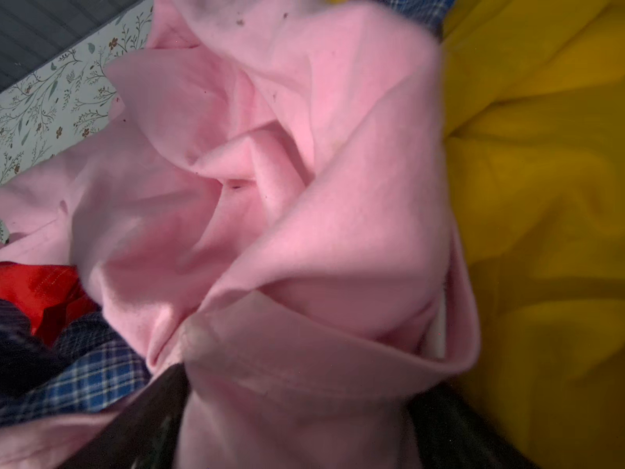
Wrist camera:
Input: Which of the pink garment at [248, 217] or the cloth at [566, 77] is nearest the gripper's fingertips? Reply in plain English.
Output: The pink garment is the closer one.
